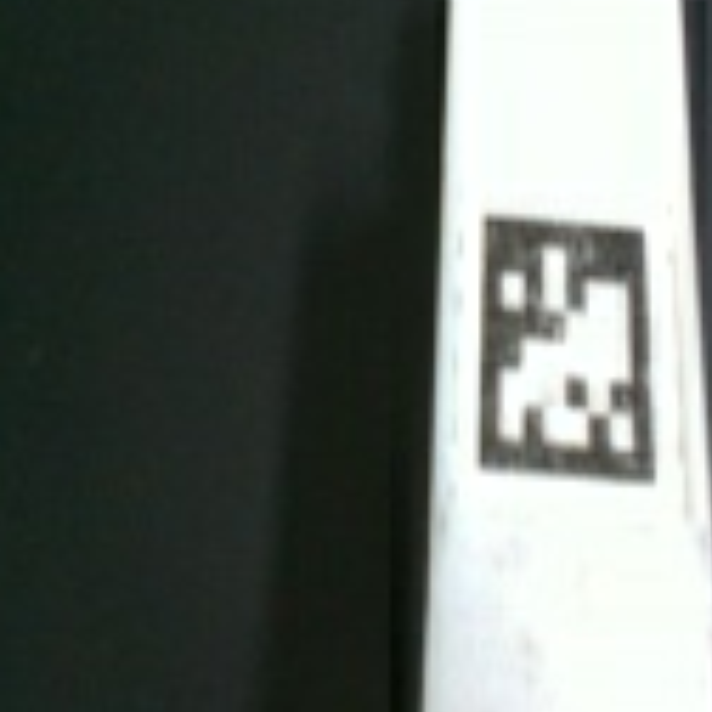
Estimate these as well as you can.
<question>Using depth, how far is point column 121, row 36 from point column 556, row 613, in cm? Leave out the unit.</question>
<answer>10</answer>
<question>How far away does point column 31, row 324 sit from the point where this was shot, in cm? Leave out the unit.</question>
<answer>14</answer>
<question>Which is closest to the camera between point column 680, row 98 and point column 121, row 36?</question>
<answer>point column 680, row 98</answer>
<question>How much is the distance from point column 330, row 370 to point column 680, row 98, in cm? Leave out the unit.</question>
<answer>6</answer>
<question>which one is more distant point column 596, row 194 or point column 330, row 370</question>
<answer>point column 330, row 370</answer>
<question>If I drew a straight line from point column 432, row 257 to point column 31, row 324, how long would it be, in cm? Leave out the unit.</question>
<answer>6</answer>
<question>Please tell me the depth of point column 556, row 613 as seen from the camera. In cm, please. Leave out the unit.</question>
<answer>9</answer>
